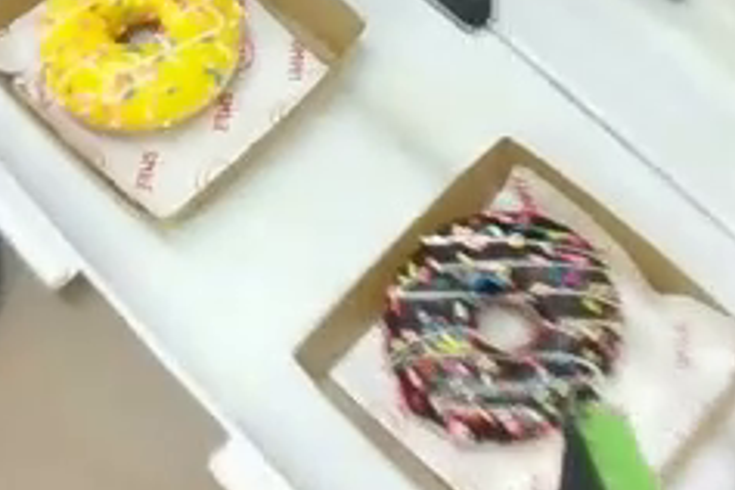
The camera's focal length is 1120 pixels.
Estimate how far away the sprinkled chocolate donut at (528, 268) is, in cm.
41.9
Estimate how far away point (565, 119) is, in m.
0.47
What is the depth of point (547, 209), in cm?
43.1
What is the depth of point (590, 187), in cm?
45.5
